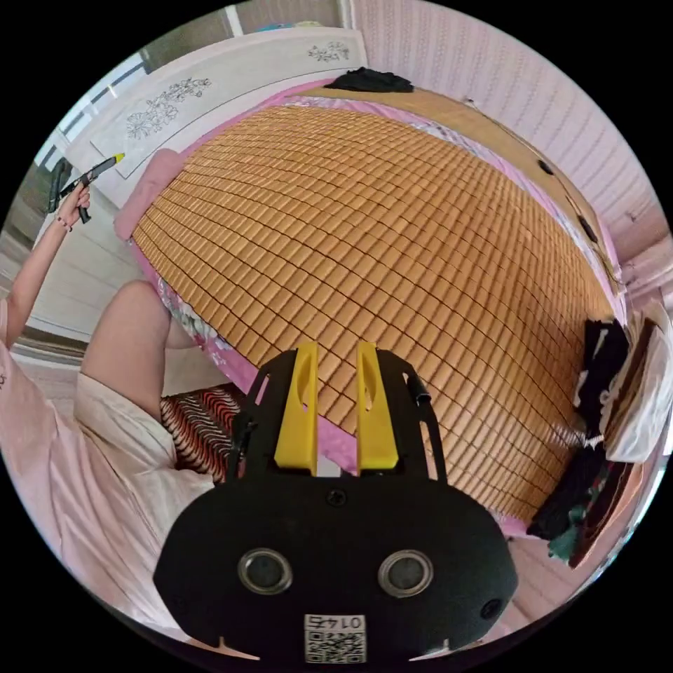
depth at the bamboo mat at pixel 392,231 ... 35.4 centimeters
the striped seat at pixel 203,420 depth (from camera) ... 38.6 centimeters
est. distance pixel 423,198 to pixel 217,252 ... 49.8 centimeters
